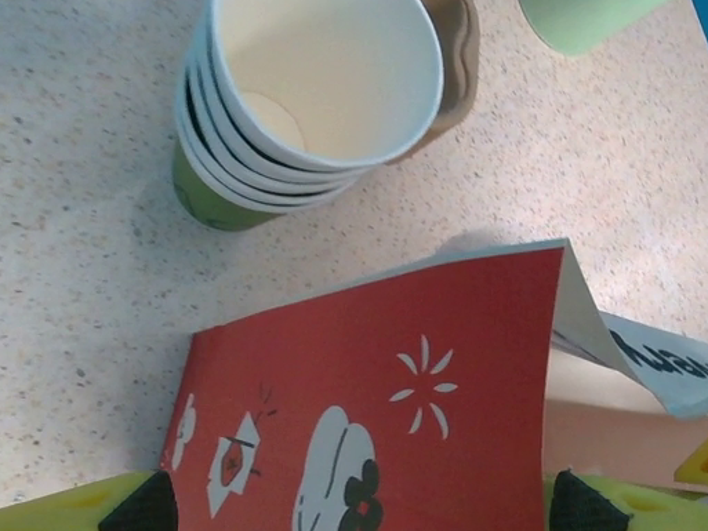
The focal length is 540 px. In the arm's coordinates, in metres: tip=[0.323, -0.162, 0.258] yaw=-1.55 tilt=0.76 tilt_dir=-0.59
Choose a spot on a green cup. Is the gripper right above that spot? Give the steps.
Green cup: pixel (220, 214)
Going straight down, the gripper lands at: (165, 411)
Error right in the image ≈ 0.014 m
Error up in the image ≈ 0.102 m
Image right, in the arm's axes = (cos(yaw), sin(yaw)) = (cos(-1.55), sin(-1.55)) = (0.021, -1.000)
Image up, in the arm's axes = (-sin(yaw), cos(yaw)) = (1.000, 0.021)
Move = error right · image right + error up · image up = 0.014 · (0.021, -1.000) + 0.102 · (1.000, 0.021) = (0.102, -0.012) m
Goal = tip + move = (0.323, -0.162) + (0.102, -0.012) = (0.425, -0.174) m
Distance to move = √(0.102² + (-0.012)²) = 0.103 m
Lined up (within 0.02 m)? 0.103 ≥ 0.02, so no
